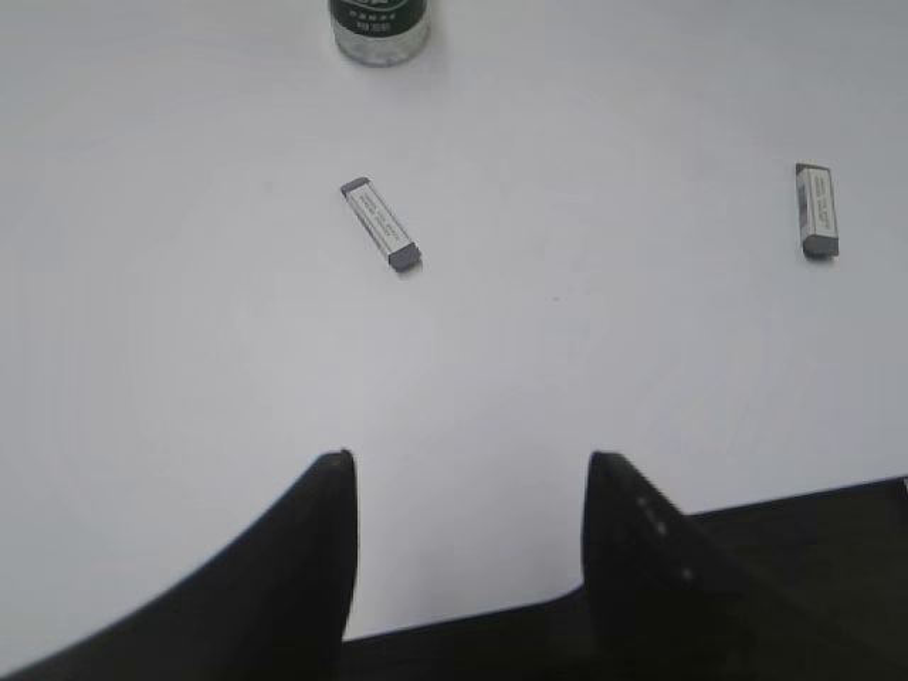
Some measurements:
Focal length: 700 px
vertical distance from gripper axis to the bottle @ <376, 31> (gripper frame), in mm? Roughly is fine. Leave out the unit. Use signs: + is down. -80
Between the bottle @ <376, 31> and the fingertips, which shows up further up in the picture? The bottle @ <376, 31>
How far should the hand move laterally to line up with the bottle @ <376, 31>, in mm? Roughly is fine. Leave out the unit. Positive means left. +49
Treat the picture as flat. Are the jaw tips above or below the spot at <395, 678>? Above
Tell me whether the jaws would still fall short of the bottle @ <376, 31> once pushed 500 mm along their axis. No
